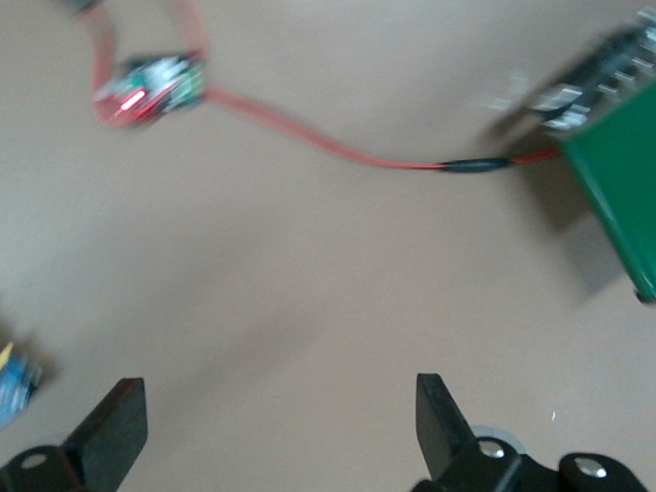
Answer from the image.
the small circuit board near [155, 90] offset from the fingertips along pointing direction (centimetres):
16.3
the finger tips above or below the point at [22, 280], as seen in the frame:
below
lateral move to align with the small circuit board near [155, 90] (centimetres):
left 9.8
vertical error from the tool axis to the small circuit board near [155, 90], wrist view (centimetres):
up 13.2
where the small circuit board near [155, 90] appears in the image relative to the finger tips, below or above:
above
